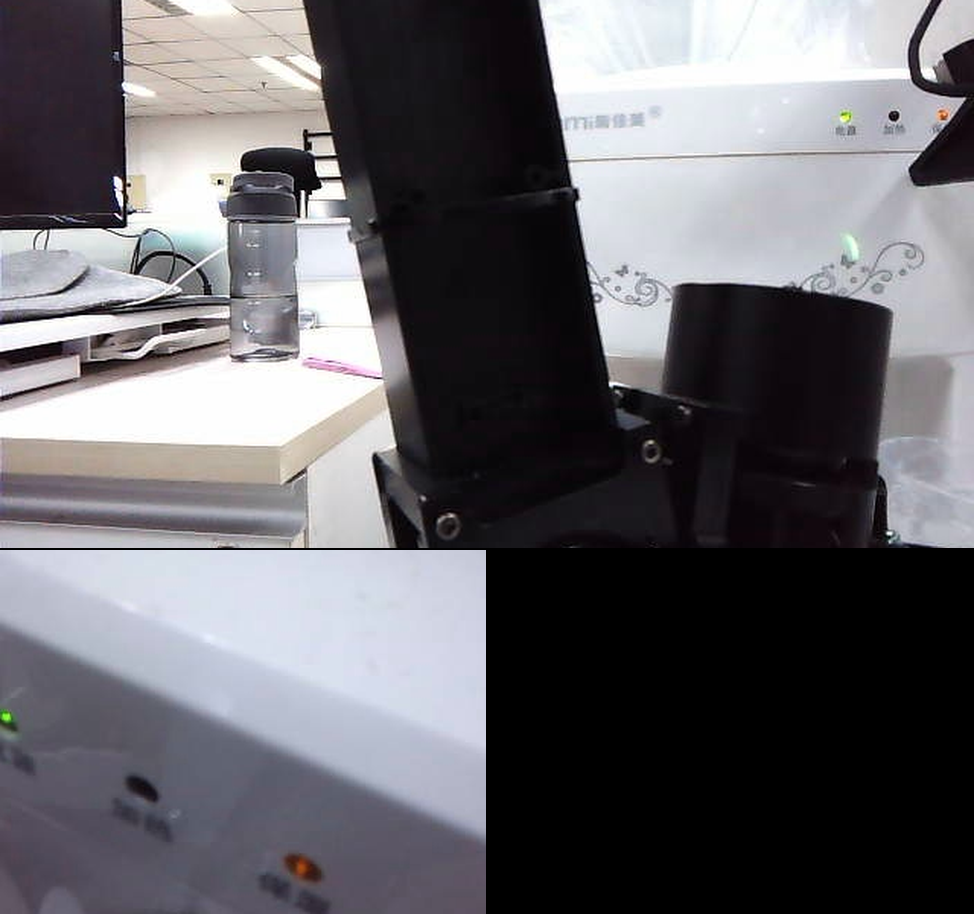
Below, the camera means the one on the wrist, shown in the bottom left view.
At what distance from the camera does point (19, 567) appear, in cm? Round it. 8 cm
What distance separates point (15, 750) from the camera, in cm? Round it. 10 cm
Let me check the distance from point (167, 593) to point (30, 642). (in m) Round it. 0.02 m
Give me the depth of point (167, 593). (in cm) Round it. 8 cm
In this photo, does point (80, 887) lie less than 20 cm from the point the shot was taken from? yes
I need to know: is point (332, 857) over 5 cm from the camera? yes
